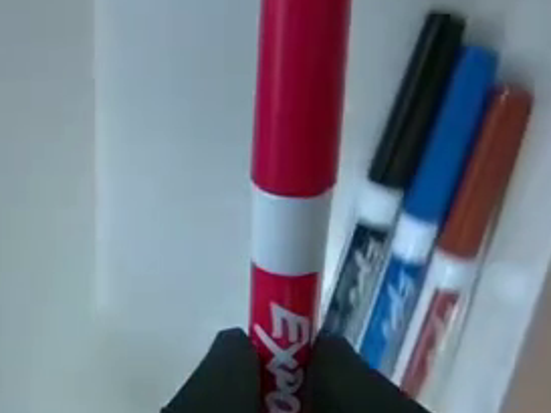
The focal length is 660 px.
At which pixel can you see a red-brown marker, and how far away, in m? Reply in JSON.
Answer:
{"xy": [487, 172], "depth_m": 0.173}

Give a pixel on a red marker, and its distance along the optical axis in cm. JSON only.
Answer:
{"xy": [301, 85], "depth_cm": 7.6}

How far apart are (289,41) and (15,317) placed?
14.2cm

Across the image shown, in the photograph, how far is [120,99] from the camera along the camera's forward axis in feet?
0.649

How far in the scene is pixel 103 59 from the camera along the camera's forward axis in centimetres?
19.4

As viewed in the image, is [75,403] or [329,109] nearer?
[329,109]

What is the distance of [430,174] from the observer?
175 mm

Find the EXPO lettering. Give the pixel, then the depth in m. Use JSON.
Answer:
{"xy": [281, 345], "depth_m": 0.091}

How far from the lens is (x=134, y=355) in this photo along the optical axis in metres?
0.233

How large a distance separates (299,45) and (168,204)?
13.9cm

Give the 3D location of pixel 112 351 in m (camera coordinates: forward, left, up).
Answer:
(0.234, 0.060, -0.054)

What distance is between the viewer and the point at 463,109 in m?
0.168

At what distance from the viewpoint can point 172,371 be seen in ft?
0.758

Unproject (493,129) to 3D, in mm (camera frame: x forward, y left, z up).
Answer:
(169, -54, 19)

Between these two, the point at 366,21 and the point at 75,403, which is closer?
the point at 366,21

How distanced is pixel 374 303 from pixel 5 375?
0.110 metres

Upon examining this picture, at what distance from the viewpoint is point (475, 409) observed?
0.208 metres

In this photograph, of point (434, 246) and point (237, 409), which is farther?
point (434, 246)

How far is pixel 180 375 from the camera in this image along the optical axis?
9.09 inches
